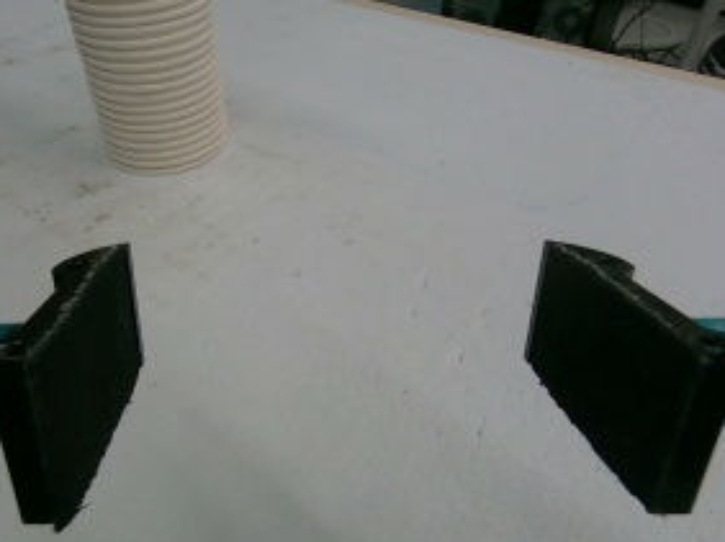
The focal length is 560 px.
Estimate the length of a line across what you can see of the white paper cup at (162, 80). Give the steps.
Physical size ≈ 6.6 cm
Edge pixels: (92, 90), (217, 74)
Size in the image = √((217 - 92)² + (90 - 74)²) = 126 px
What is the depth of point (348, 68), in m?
0.406
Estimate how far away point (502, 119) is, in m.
0.344
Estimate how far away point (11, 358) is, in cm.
6.9
